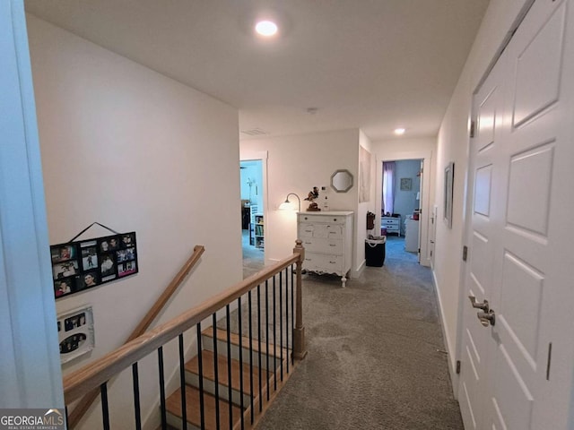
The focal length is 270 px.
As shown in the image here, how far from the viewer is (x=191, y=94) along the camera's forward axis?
8.27 feet

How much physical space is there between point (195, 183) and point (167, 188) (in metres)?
0.34

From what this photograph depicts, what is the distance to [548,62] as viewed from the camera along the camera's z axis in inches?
29.7

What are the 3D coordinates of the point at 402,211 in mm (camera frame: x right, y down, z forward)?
(3505, -95, 8141)

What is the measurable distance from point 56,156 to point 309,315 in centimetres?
269

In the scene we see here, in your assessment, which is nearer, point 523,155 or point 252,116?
point 523,155

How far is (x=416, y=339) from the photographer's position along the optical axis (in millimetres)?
2592

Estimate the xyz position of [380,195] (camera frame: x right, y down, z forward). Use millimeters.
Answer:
(1945, -400, 5555)

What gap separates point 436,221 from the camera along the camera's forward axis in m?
4.16

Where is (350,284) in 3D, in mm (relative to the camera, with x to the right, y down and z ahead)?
(964, 1060, 4082)

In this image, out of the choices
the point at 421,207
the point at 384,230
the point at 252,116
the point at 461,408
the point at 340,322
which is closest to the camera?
the point at 461,408

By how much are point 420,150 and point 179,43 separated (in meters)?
4.50

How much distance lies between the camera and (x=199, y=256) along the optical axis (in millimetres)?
2615

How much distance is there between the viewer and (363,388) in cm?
197

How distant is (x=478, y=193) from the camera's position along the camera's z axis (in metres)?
1.50

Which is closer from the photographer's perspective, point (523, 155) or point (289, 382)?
point (523, 155)

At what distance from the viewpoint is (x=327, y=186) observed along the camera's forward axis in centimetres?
445

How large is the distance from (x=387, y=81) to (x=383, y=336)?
7.86 ft

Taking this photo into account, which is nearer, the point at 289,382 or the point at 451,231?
the point at 289,382

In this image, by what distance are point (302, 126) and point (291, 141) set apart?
0.65 meters

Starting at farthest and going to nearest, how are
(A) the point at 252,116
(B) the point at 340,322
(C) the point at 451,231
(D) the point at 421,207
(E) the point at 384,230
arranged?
(E) the point at 384,230, (D) the point at 421,207, (A) the point at 252,116, (B) the point at 340,322, (C) the point at 451,231

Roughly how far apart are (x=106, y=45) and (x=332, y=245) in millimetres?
3292

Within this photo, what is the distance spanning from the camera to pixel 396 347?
2467 mm
